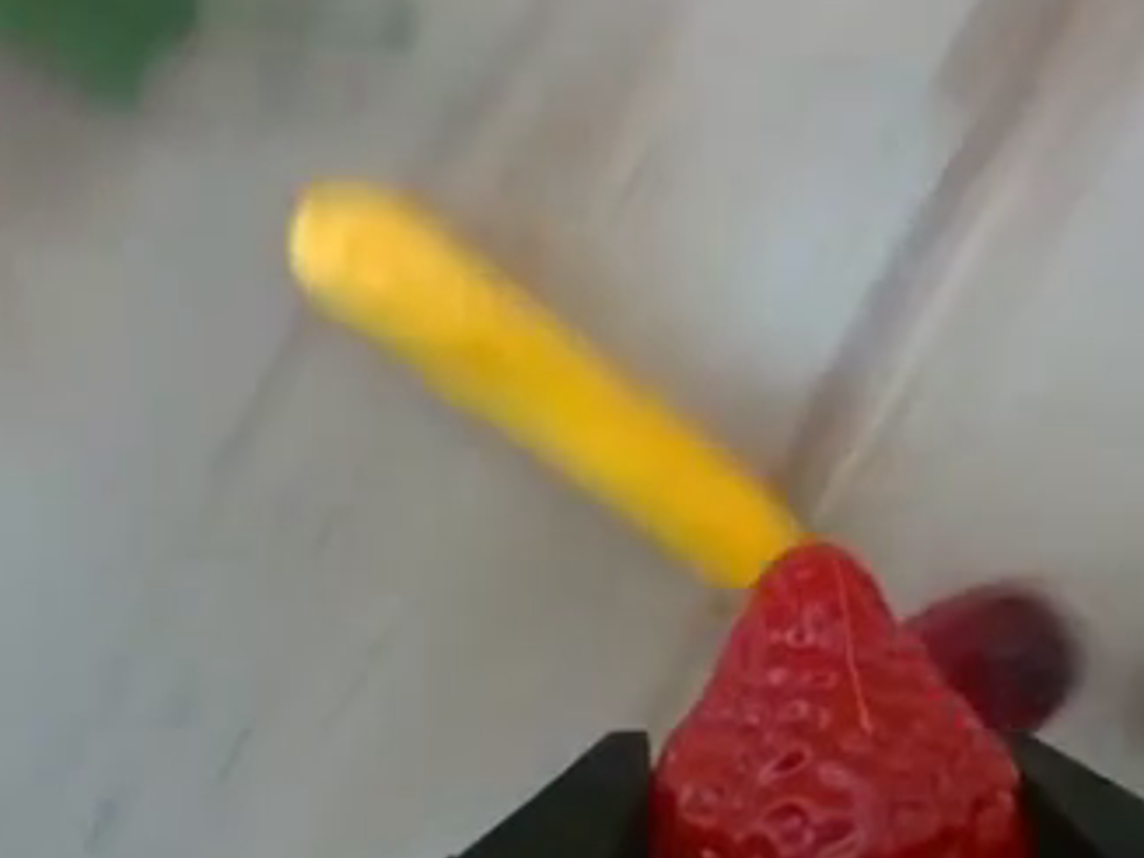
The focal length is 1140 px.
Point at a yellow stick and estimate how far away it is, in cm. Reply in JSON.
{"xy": [397, 278], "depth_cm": 11.8}
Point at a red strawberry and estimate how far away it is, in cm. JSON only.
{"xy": [837, 842], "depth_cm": 8.3}
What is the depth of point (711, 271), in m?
0.130
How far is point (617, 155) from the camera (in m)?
0.126
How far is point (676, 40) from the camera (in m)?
0.123
